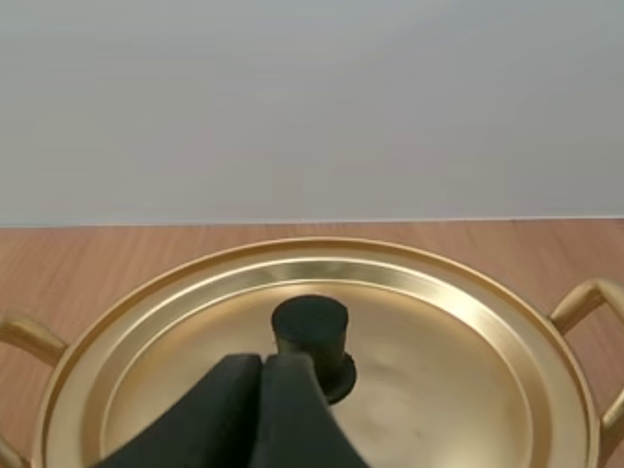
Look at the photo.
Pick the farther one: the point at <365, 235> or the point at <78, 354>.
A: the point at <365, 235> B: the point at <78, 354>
A: the point at <365, 235>
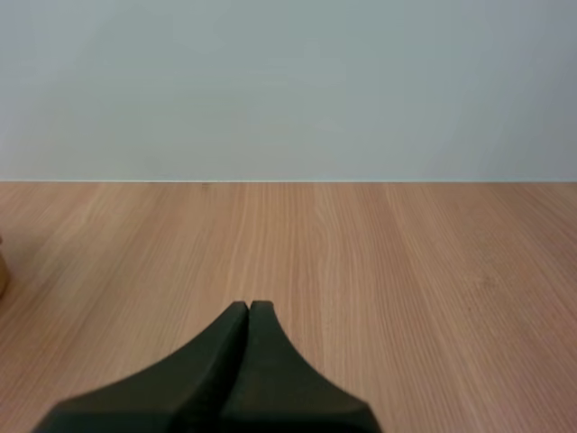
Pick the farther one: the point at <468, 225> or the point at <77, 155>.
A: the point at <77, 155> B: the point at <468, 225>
A: the point at <77, 155>
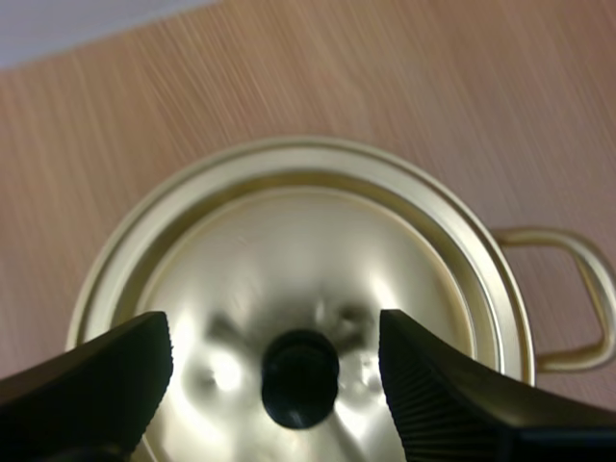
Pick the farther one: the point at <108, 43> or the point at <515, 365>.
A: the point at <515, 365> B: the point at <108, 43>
B: the point at <108, 43>
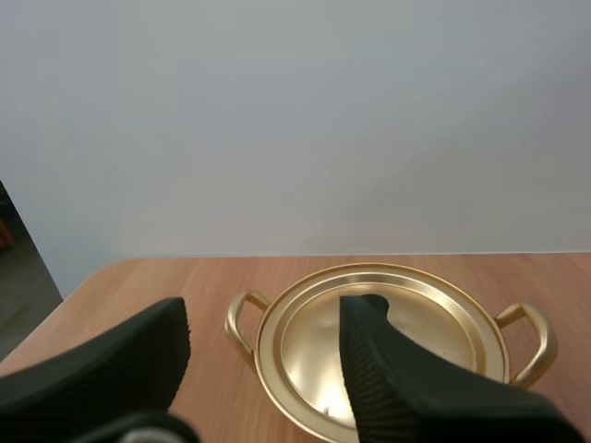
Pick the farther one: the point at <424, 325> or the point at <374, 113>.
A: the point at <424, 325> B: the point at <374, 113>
B: the point at <374, 113>
